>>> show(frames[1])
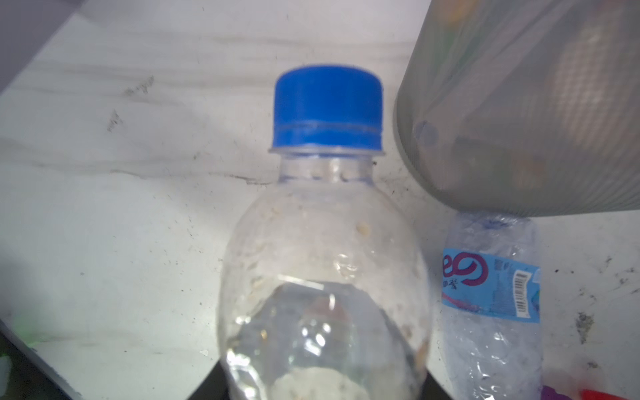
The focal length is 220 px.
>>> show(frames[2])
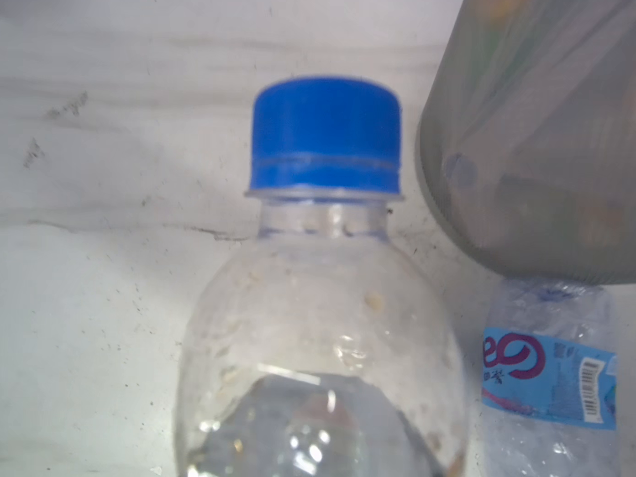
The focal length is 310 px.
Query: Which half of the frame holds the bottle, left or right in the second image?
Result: Right.
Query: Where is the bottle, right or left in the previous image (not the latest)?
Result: Right.
